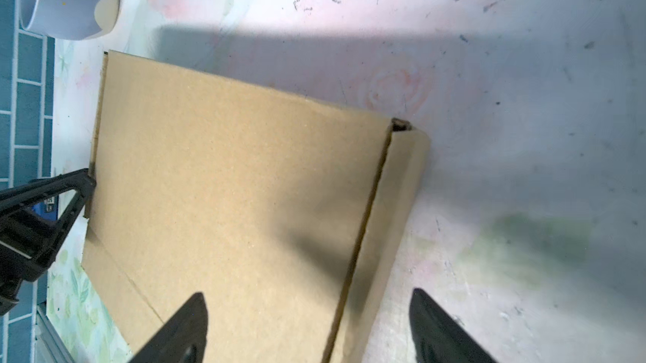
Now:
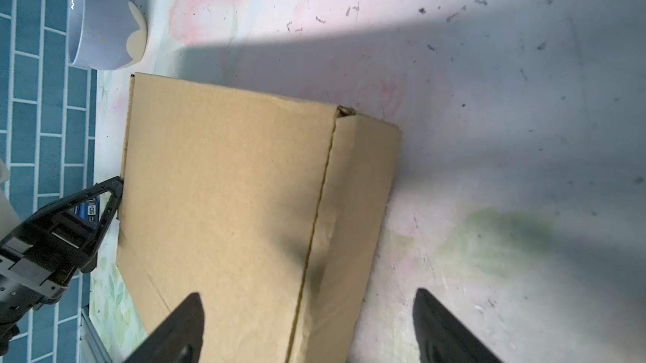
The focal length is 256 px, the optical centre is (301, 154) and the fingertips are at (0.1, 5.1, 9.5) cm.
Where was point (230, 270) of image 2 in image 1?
[245, 281]
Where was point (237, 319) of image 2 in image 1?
[254, 332]
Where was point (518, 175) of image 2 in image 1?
[555, 180]
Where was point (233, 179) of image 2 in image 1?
[250, 185]
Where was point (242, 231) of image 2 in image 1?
[262, 241]
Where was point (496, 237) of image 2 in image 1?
[527, 243]
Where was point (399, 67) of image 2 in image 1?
[426, 57]
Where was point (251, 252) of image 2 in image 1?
[274, 264]
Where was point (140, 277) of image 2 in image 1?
[119, 282]
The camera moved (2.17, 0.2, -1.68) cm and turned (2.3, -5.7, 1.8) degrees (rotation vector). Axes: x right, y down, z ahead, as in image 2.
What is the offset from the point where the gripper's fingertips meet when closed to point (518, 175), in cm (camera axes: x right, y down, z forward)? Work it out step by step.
Match in image 1: (555, 180)
Lens distortion: small
Corrected for the turn = (555, 180) rotated by (-2.3, 5.7, -1.8) degrees = (614, 185)
Disparity in x = 614 - 518 = 96 px
Pixels from centre = 614 - 301 = 313 px
Depth = (focal length * move right - pixels from centre * move ahead) / disparity = (256 * 2.17 - 313 * (-1.68)) / 96 = (555.52 - (-525.84)) / 96 = 1081.36 / 96 = 11.3 cm
Right of the camera = (x - centre x) * depth / focal length = (518 - 301) * 11.3 / 256 = 9.6 cm
Down from the camera = (y - centre y) * depth / focal length = (175 - 154) * 11.3 / 256 = 0.9 cm
From the fingertips = (right, down, depth) - fingertips = (9.6, 0.9, 11.3) - (0.1, 5.1, 9.5) = (9.5, -4.2, 1.8) cm
Between the fingers? no
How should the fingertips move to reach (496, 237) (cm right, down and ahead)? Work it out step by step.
Match in image 1: (527, 243)
Lens distortion: small
Corrected for the turn = (527, 243) rotated by (-2.3, 5.7, -1.8) degrees = (584, 256)
Disparity in x = 584 - 496 = 88 px
Pixels from centre = 584 - 301 = 283 px
Depth = (focal length * move right - pixels from centre * move ahead) / disparity = (256 * 2.17 - 283 * (-1.68)) / 88 = (555.52 - (-475.44)) / 88 = 1030.96 / 88 = 11.7 cm
Right of the camera: about 8.9 cm
Down from the camera: about 3.5 cm
From the fingertips = (right, down, depth) - fingertips = (8.9, 3.5, 11.7) - (0.1, 5.1, 9.5) = (8.8, -1.6, 2.2) cm
Between the fingers? no
